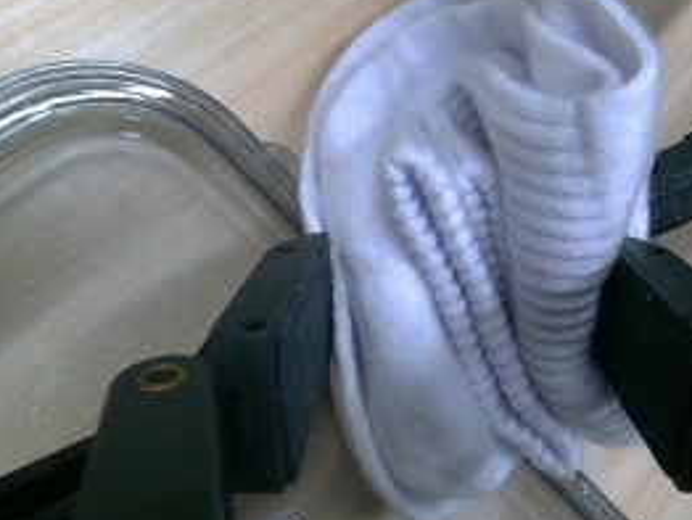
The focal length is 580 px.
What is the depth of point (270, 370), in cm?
6.9
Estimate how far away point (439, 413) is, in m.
0.097
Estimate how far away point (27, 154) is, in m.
0.102
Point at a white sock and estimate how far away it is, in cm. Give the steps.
Position in the image: (482, 146)
Endpoints: (326, 231), (616, 252)
Span in pixels = sqrt((616 - 326)^2 + (252 - 231)^2) = 291 px
Actual span ≈ 4.8 cm
Distance = focal length * actual span / span in pixels = 580 * 4.8 / 291 = 9.6 cm
